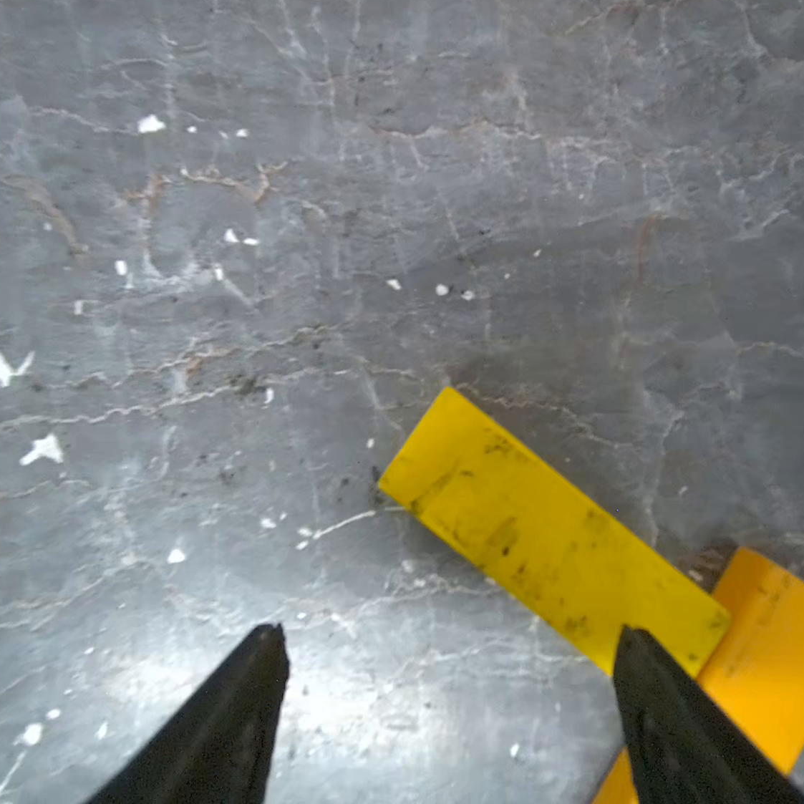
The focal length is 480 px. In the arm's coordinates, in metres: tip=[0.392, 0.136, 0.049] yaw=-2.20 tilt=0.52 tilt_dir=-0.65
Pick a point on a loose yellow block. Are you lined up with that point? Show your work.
Loose yellow block: at (547, 539)
Spot straight below the gripper: (458, 577)
Offset right in the picture: about 0.022 m
Offset up in the picture: about 0.014 m
Picture right, in the arm's axes = (cos(yaw), sin(yaw)) = (cos(-2.20), sin(-2.20)) = (-0.589, -0.808)
Picture up, in the arm's axes = (-sin(yaw), cos(yaw)) = (0.808, -0.589)
Move = offset right * picture right + offset up * picture up = 0.022 * (-0.589, -0.808) + 0.014 * (0.808, -0.589) = (-0.002, -0.026) m
New position = tip + move = (0.392, 0.136) + (-0.002, -0.026) = (0.390, 0.110) m
Length of the move = sqrt((-0.002)^2 + (-0.026)^2) = 0.026 m
Lined up (within 0.02 m)? 0.026 >= 0.02, so no
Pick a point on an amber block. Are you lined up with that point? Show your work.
Amber block: at (776, 653)
Spot straight below the gripper: (458, 577)
Offset right in the picture: about 0.079 m
Offset up in the picture: about -0.012 m
Picture right, in the arm's axes = (cos(yaw), sin(yaw)) = (cos(-2.20), sin(-2.20)) = (-0.589, -0.808)
Picture up, in the arm's axes = (-sin(yaw), cos(yaw)) = (0.808, -0.589)
Move = offset right * picture right + offset up * picture up = 0.079 * (-0.589, -0.808) + (-0.012) * (0.808, -0.589) = (-0.056, -0.057) m
New position = tip + move = (0.392, 0.136) + (-0.056, -0.057) = (0.336, 0.079) m
Length of the move = sqrt((-0.056)^2 + (-0.057)^2) = 0.080 m
Lined up (within 0.02 m)? 0.080 >= 0.02, so no
